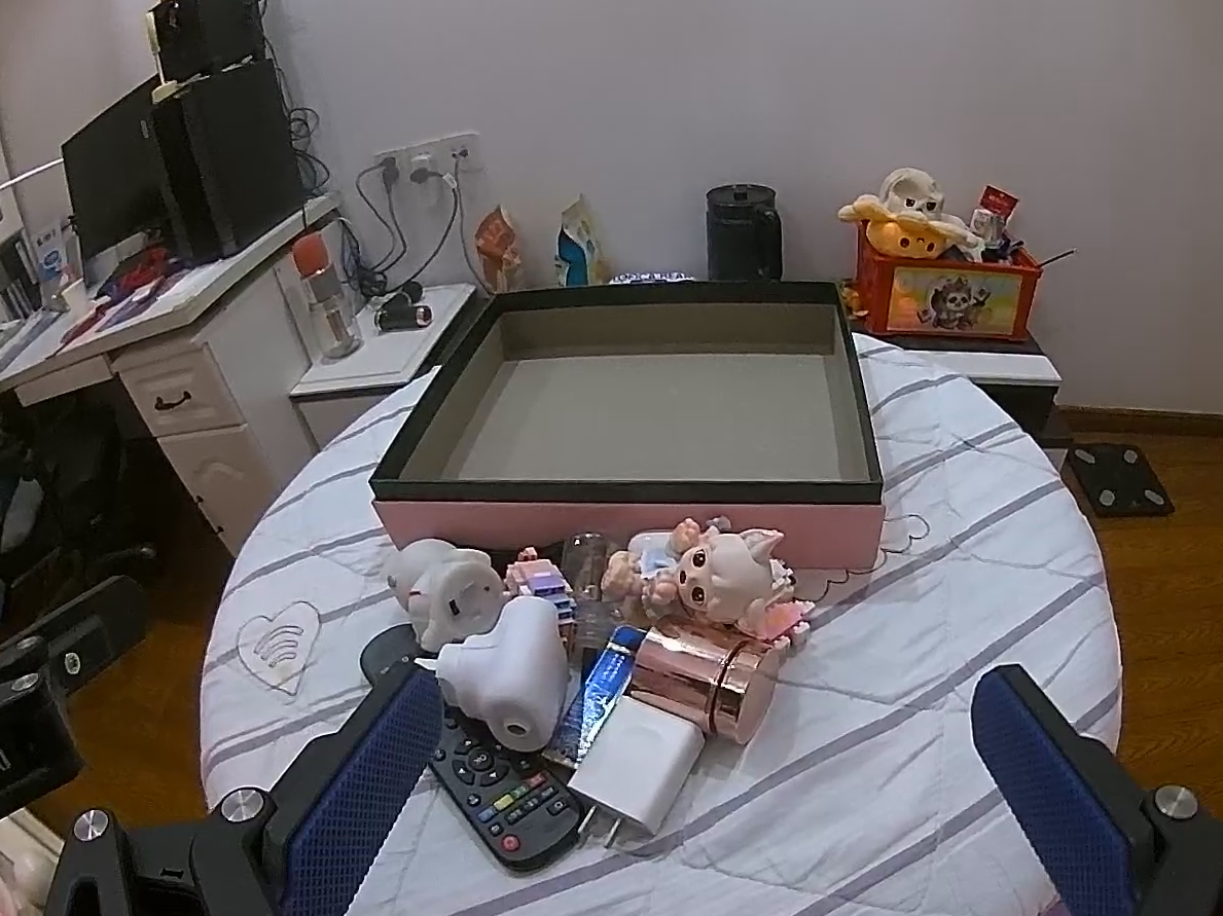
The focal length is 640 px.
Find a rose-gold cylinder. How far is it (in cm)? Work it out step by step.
Pixel: (706, 674)
Edge pixels: (686, 718), (725, 628)
Apparent size = √((725 − 686)² + (718 − 628)²) = 98 px
True size ≈ 4.1 cm
Distance = focal length × true size / apparent size = 640 × 4.1 / 98 = 26.8 cm
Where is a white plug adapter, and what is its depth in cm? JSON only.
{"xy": [643, 754], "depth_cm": 24.3}
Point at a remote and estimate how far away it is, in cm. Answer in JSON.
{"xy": [523, 813], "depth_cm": 23.2}
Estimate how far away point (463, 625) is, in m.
0.284
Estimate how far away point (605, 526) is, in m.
0.322
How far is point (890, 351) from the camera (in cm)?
48.9
